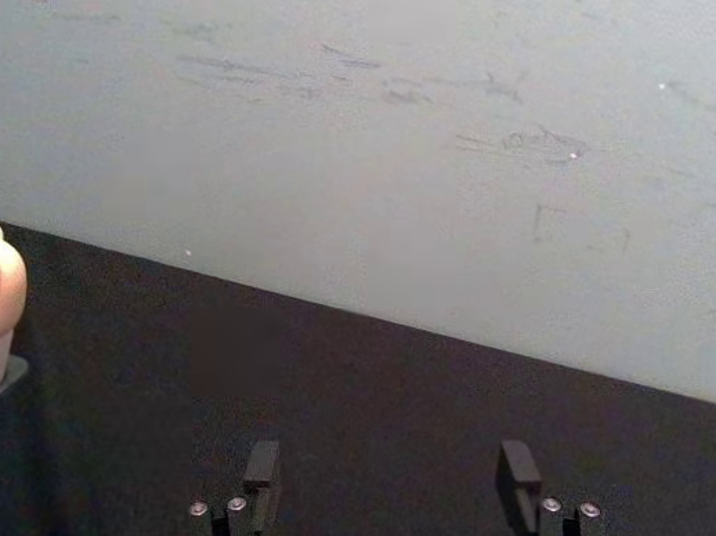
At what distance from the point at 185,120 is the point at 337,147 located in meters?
0.112

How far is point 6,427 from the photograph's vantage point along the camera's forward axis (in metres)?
0.269

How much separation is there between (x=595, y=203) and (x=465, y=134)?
0.100 m

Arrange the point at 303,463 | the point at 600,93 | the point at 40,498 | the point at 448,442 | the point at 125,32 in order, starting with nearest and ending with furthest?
the point at 40,498 → the point at 303,463 → the point at 448,442 → the point at 600,93 → the point at 125,32

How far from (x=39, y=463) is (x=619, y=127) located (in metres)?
0.376

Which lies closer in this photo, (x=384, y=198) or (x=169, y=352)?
(x=169, y=352)

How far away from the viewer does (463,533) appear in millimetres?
265

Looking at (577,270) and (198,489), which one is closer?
(198,489)

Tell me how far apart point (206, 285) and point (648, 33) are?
1.108 feet

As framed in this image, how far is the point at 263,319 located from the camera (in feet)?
1.282

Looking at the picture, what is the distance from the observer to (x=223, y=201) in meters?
0.415

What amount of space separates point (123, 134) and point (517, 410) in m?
0.343

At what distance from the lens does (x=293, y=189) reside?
40.0 centimetres

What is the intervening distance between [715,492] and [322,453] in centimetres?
24.1

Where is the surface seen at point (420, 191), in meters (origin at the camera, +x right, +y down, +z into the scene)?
(0.044, -0.054, 0.383)

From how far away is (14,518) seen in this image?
0.231 m

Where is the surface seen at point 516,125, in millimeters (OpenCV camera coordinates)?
(103, -93, 354)

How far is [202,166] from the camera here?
40.6 cm

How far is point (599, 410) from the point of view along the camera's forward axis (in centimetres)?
36.6

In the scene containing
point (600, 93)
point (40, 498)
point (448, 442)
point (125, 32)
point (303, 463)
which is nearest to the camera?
point (40, 498)

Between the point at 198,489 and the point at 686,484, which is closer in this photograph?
the point at 198,489

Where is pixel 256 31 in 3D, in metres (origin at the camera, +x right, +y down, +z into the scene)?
(-0.066, -0.155, 0.360)

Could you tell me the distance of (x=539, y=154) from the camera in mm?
358
